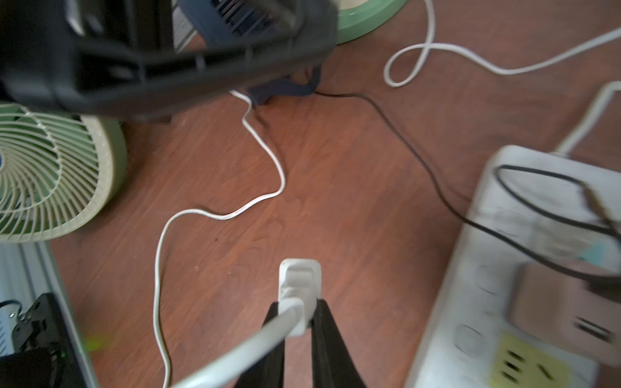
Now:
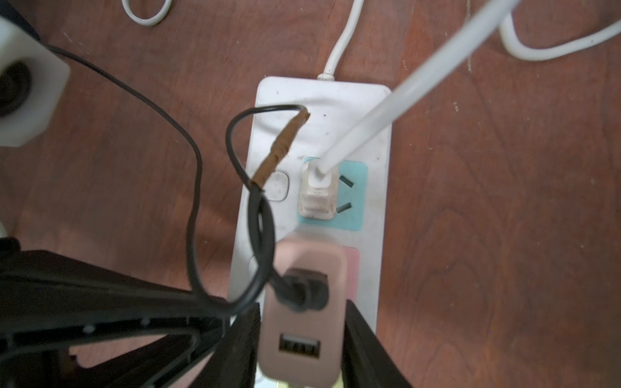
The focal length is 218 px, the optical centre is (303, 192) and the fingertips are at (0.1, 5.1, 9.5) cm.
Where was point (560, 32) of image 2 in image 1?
out of view
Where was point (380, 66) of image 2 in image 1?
[608, 155]
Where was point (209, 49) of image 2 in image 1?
[438, 110]
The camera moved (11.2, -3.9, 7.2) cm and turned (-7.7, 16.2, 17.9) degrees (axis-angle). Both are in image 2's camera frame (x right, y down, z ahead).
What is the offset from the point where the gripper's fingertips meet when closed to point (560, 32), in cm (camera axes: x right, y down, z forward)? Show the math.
Same point in image 1: out of view, so can't triangulate
Estimated depth ≈ 14.4 cm
Right of the camera ≈ 17.0 cm
Down from the camera ≈ -9.9 cm
Offset = (right, down, depth) - fingertips = (17.0, -9.9, 14.4) - (0.1, 5.1, 9.5) = (16.9, -15.0, 4.9) cm
Between the fingers? no
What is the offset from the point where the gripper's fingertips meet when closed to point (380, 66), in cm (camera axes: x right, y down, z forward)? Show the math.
Same point in image 1: (608, 155)
Lens distortion: small
With the camera's turn undone = (608, 155) rotated by (7.7, -16.2, -17.9) degrees = (463, 73)
Disparity in x = 463 - 380 = 83 px
Pixels from centre = 463 - 303 = 160 px
Depth = (focal length × move right - pixels from centre × move ahead) / disparity = (218 × 11.2 - 160 × 7.2) / 83 = (2441.6 - 1152) / 83 = 1289.6 / 83 = 15.5 cm
Right of the camera ≈ 5.5 cm
Down from the camera ≈ -8.4 cm
Offset = (right, down, depth) - fingertips = (5.5, -8.4, 15.5) - (0.1, 5.1, 9.5) = (5.4, -13.5, 6.0) cm
Between the fingers? no
